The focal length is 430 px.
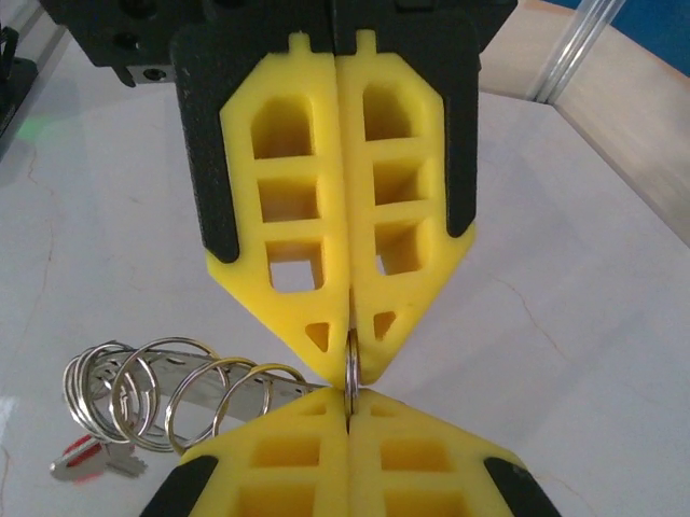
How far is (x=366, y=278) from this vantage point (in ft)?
0.263

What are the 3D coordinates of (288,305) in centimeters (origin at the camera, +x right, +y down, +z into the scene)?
(-1.0, 0.9, 7.8)

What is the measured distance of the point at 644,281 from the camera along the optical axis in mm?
431

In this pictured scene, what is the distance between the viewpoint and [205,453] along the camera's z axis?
0.213 ft

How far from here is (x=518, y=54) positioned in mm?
718

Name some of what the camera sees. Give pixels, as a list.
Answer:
- keyring [352,372]
- keys [102,463]

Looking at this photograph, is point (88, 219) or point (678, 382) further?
point (678, 382)

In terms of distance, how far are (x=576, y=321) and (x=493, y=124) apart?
342 mm

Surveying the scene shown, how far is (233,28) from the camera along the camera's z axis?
0.221ft

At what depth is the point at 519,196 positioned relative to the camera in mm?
481

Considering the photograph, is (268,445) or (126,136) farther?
(126,136)

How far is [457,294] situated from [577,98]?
1.849 feet

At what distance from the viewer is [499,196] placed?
18.48 inches

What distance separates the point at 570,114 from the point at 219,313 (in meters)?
0.713

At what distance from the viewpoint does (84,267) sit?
0.273 metres

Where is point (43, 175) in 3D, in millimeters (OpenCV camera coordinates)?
(-227, -63, 318)

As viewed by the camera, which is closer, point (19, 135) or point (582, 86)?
point (19, 135)

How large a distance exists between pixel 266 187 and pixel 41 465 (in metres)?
0.207
